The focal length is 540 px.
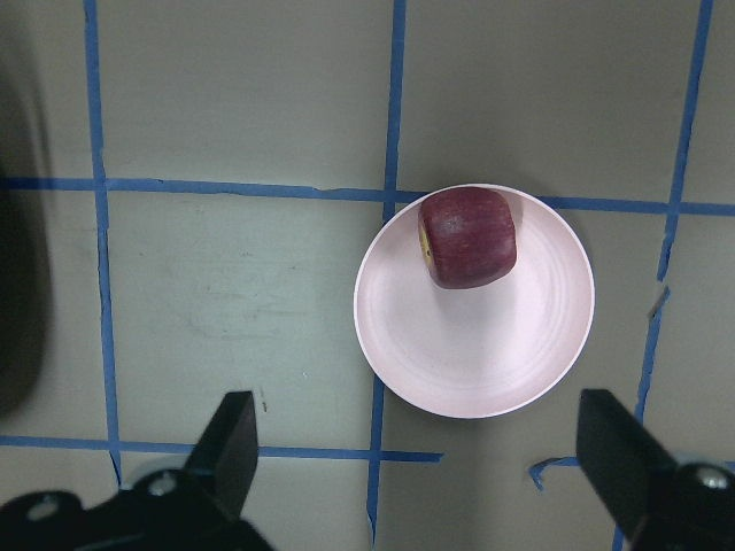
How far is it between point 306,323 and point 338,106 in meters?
0.185

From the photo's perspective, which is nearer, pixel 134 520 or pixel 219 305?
pixel 134 520

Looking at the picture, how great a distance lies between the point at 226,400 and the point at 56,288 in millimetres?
402

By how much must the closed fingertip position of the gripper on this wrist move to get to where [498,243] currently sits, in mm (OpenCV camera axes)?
(74, -60, 218)

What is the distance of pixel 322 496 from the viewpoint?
0.506 metres

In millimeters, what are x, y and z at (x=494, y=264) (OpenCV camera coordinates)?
(84, -6, 383)

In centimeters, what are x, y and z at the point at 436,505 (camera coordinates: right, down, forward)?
(5.7, 22.0, 50.9)

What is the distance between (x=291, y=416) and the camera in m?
0.489

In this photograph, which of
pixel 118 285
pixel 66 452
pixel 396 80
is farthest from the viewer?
pixel 66 452

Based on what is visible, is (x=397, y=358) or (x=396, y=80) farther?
(x=397, y=358)

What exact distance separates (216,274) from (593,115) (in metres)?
0.340

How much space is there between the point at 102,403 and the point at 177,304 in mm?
118

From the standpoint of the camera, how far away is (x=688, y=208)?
1.487 feet

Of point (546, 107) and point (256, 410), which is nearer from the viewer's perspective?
point (546, 107)

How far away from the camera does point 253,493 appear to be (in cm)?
50.5

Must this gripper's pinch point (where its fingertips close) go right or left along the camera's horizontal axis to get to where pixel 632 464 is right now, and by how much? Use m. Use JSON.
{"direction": "right", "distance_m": 0.042}

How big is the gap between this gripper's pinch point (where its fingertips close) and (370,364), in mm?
292

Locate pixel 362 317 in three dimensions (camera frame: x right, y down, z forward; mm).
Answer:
(-12, 36, 448)

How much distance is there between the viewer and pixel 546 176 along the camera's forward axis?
447 millimetres

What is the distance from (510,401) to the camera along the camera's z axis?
46.6cm

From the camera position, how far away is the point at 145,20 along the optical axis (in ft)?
1.371

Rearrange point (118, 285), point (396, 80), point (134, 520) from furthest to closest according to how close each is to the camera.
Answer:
1. point (118, 285)
2. point (396, 80)
3. point (134, 520)

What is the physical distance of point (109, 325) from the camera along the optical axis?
0.469 m

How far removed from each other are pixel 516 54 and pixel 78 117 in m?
0.354

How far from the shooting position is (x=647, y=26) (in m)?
0.423

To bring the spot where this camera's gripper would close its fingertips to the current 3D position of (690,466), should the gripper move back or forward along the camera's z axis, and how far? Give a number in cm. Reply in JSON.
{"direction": "back", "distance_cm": 5.5}

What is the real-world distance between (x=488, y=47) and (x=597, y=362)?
0.939 ft
